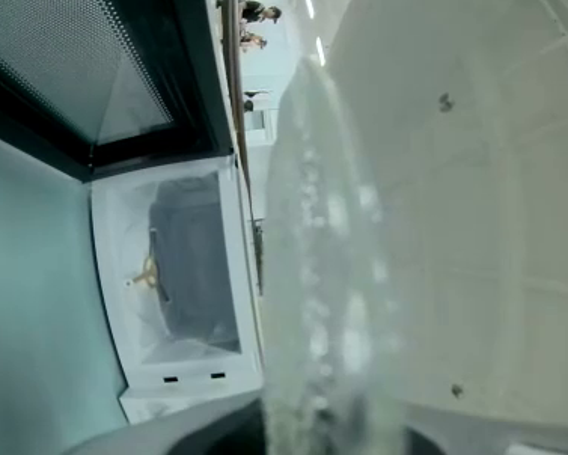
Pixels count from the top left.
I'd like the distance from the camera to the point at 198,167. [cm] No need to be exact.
34

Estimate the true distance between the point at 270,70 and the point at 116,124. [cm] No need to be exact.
660

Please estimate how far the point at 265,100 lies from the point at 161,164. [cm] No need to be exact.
612

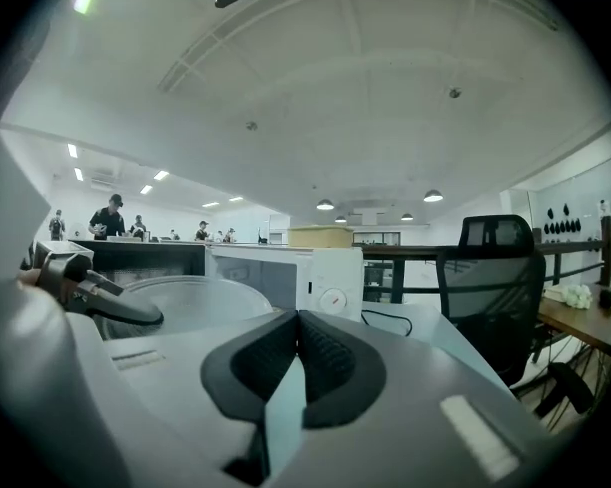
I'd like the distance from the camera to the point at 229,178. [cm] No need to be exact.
300

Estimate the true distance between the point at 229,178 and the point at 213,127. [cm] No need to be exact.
120

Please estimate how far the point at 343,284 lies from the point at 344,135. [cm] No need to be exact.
364

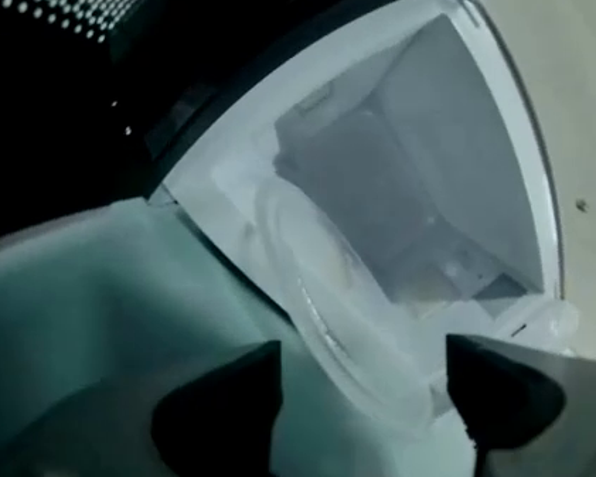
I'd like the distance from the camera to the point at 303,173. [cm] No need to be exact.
39

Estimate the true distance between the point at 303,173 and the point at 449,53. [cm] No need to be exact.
31

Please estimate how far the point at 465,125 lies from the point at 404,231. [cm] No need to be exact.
29

